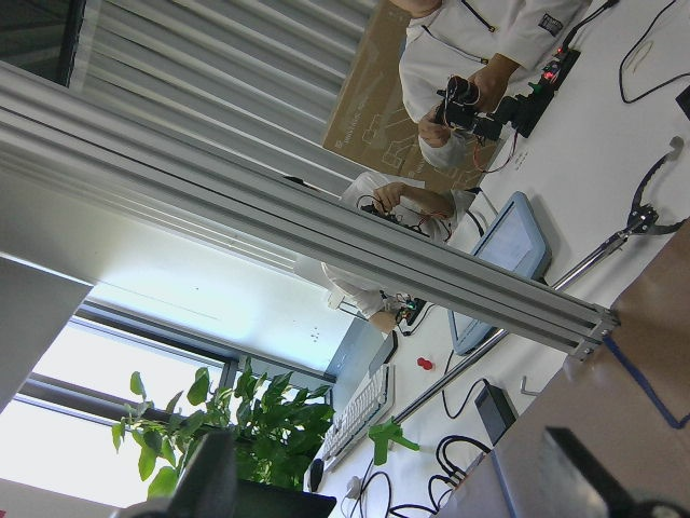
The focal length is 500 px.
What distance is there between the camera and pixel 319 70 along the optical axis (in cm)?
320.2

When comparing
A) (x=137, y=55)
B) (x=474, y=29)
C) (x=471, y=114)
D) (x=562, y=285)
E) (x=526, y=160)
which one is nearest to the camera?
(x=562, y=285)

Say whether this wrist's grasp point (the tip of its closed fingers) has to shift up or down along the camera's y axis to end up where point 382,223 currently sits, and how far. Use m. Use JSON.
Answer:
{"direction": "up", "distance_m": 0.094}

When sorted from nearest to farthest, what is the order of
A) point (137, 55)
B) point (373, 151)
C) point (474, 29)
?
point (474, 29) < point (373, 151) < point (137, 55)

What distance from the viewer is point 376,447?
106.7 cm

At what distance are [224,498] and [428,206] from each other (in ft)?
4.895

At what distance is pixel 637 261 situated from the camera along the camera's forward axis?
2.232 ft

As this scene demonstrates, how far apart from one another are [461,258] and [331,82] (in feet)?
9.644

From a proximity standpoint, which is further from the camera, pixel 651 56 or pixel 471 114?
pixel 471 114

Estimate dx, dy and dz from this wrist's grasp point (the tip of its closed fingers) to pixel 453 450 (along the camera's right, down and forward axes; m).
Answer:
(0.176, 0.281, 0.726)

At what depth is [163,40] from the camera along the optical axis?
312.1 cm

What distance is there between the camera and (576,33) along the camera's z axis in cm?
106.4

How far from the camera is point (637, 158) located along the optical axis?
29.63 inches

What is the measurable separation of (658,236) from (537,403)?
0.271 m

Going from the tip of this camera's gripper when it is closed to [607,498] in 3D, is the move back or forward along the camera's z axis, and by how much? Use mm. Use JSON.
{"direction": "back", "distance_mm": 51}

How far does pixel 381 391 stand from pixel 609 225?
0.739m

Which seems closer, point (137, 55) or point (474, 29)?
point (474, 29)

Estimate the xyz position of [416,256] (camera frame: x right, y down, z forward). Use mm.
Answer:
(73, -3, 527)

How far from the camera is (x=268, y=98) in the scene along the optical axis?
3.276m

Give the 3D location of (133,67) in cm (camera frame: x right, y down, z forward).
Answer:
(-137.2, -122.8, 320.9)

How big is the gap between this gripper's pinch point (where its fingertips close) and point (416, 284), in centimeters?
38.6

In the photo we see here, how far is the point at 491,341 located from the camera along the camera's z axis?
0.843 m

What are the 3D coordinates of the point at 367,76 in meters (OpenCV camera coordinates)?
(0.111, -1.020, 2.799)

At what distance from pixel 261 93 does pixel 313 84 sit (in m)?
0.339

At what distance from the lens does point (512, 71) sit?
1.264 meters

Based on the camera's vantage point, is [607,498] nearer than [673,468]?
Yes

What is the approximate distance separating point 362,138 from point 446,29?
154.6cm
